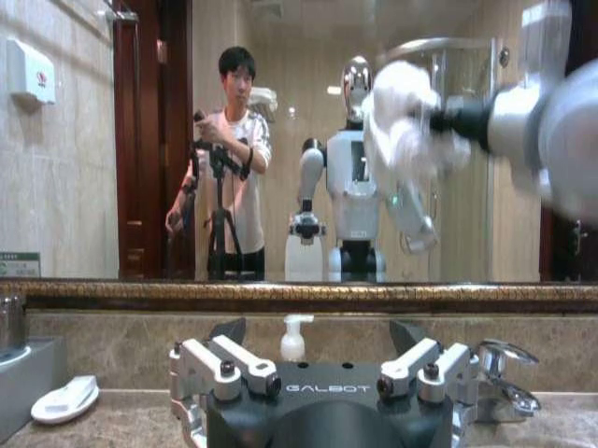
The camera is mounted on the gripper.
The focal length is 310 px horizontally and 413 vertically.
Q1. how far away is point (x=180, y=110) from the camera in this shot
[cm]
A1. about 198.2 centimetres

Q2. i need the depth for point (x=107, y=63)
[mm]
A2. about 1195 millimetres

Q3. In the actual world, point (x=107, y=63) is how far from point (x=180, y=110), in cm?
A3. about 79.2 centimetres

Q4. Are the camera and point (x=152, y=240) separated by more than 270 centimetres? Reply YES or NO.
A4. NO

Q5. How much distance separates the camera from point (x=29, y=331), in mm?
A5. about 642 millimetres

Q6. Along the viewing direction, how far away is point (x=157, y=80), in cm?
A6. about 193.0 centimetres

